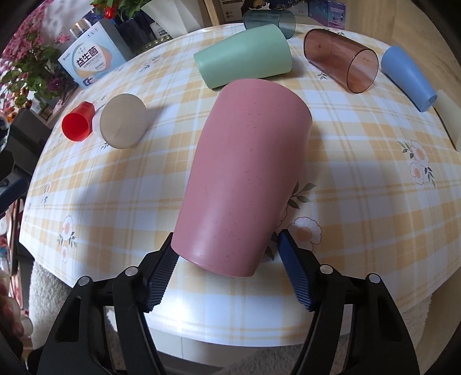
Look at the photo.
Do you know how wide the pink cup is? Give it in centimeters. 5.8
Which is more close to camera, the checked tablecloth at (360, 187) or the pink cup? pink cup
